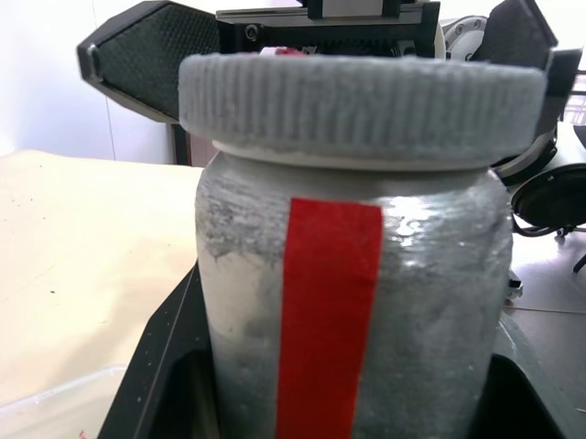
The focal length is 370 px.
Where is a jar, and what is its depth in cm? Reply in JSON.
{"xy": [424, 133], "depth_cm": 5.6}
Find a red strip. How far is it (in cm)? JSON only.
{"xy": [332, 247], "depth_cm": 6.0}
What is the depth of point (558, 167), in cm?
23.6
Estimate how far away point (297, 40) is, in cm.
10.4
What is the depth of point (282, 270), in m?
0.061
